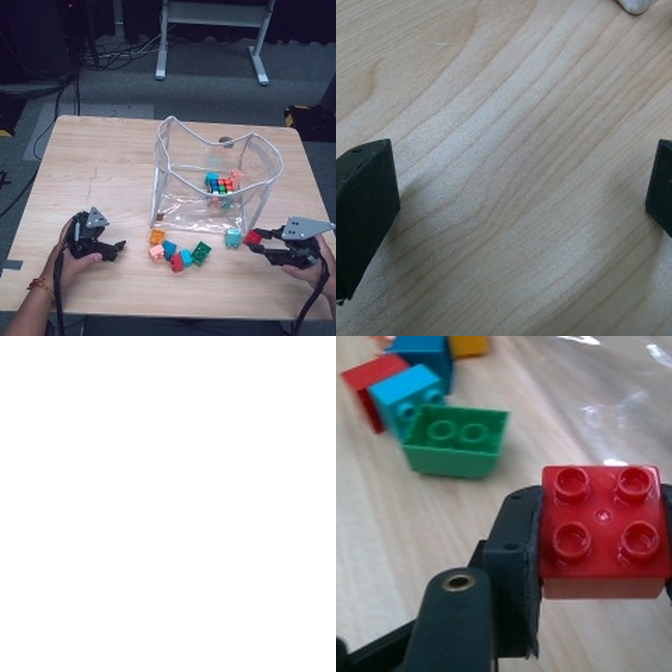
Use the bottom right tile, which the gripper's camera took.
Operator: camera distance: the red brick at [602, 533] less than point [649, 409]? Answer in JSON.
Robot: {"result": true}
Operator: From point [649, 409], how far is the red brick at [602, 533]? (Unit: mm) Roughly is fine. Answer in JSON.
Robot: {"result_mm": 168}
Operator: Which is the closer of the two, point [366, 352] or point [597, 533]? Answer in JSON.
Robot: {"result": "point [597, 533]"}
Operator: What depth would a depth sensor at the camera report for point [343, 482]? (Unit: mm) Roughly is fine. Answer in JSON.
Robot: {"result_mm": 215}
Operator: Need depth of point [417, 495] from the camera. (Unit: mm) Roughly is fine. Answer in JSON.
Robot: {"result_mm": 206}
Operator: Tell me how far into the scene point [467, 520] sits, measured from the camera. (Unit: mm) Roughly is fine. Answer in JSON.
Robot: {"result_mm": 195}
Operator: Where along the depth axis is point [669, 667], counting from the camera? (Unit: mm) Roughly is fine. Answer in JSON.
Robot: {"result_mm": 146}
